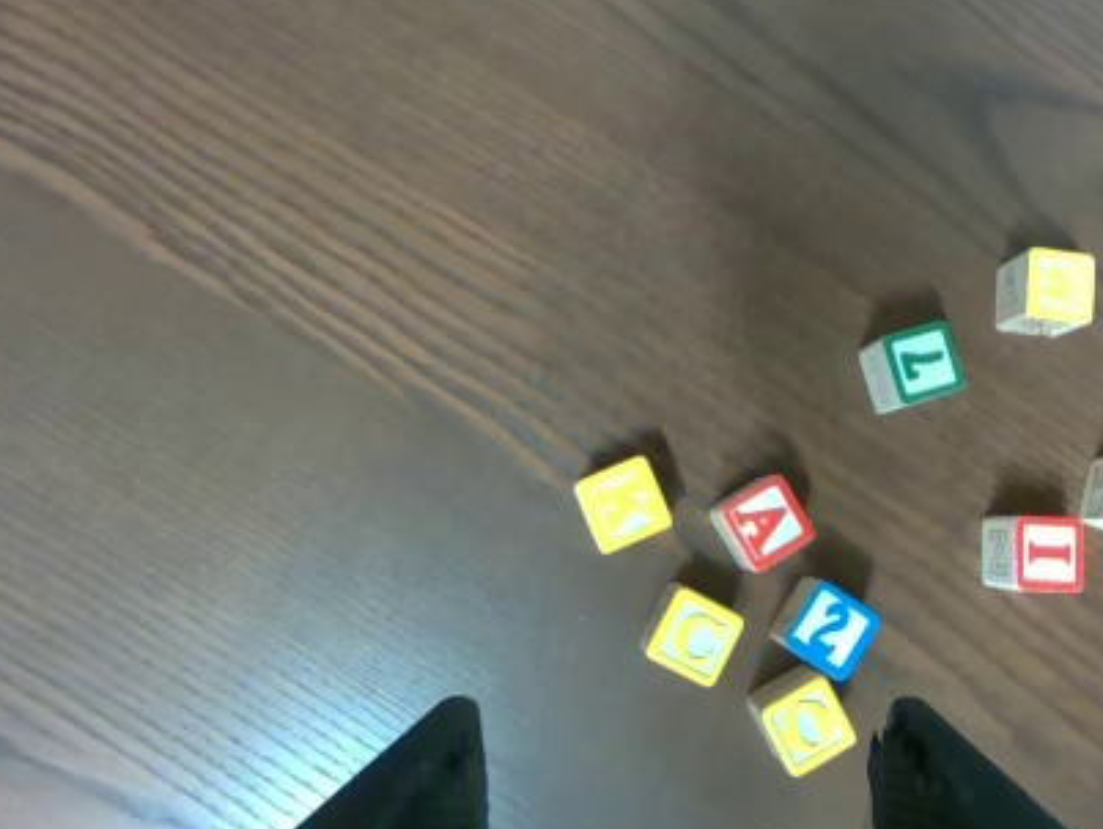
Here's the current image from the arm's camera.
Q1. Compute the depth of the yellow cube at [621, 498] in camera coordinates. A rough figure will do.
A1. Around 35 cm.

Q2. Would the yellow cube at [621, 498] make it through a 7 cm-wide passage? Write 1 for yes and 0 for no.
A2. 1

